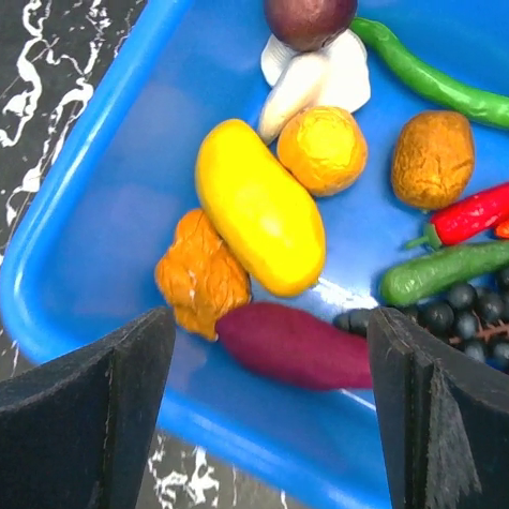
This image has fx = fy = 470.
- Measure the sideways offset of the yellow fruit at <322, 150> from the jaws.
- 1.1 inches right
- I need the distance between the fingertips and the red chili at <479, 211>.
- 8.2 inches
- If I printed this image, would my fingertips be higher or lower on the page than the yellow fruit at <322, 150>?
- lower
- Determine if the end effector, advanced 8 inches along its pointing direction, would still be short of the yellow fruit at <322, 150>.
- no
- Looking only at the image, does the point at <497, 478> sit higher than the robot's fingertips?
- no
